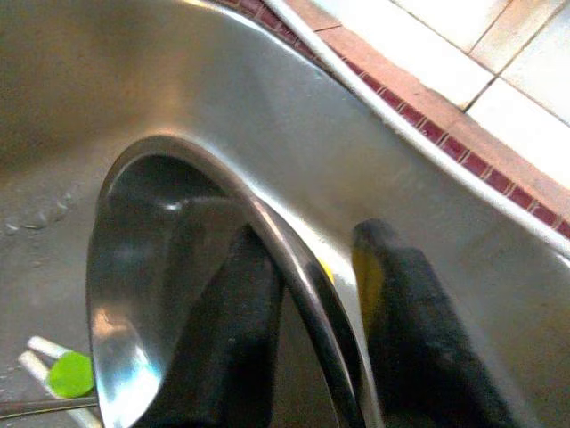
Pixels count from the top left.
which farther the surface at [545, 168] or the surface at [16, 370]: The surface at [545, 168].
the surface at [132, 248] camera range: 16.8cm.
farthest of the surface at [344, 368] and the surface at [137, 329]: The surface at [137, 329].
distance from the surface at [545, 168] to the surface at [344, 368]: 31.0cm.
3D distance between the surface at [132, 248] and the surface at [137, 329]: 4.2cm.
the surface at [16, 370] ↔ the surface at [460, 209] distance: 29.6cm.
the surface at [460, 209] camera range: 25.0cm.
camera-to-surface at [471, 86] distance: 29.1cm.
